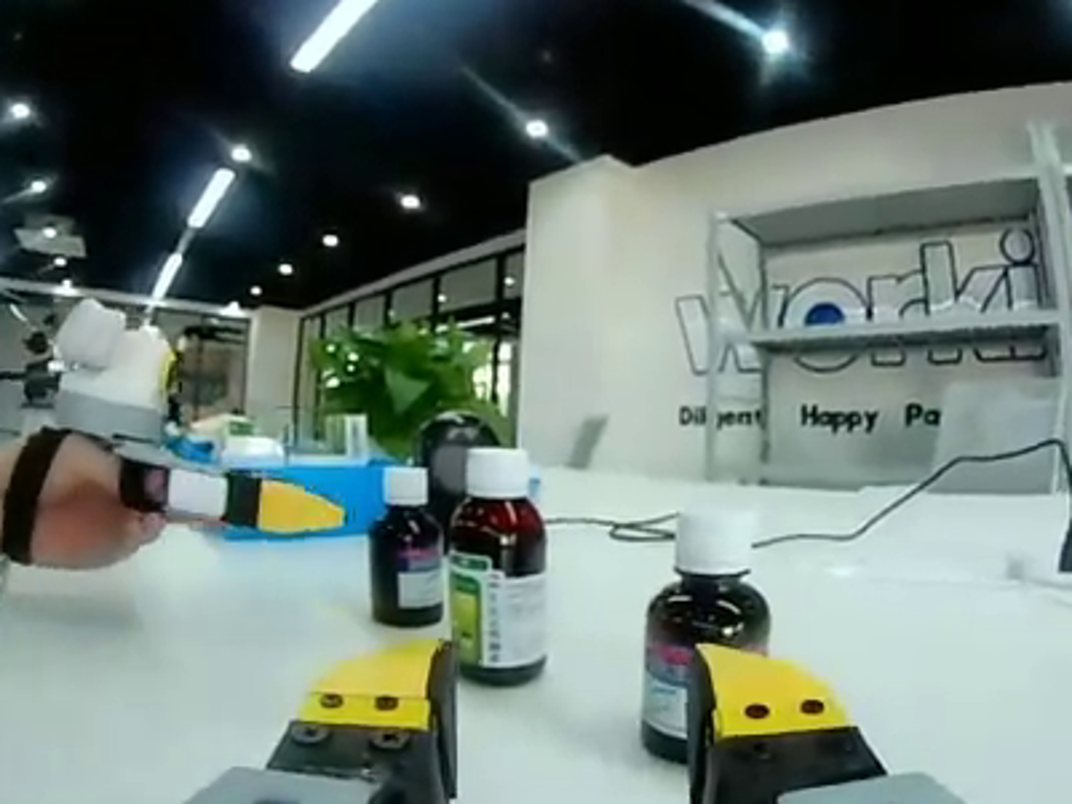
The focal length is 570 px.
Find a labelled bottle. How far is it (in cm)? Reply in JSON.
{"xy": [410, 588], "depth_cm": 31.1}
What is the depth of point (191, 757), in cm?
14.1
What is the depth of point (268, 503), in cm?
26.1
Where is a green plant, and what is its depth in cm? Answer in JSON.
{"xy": [396, 375], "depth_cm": 84.3}
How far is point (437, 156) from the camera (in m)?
3.58
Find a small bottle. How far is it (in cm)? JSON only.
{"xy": [498, 546], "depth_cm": 24.7}
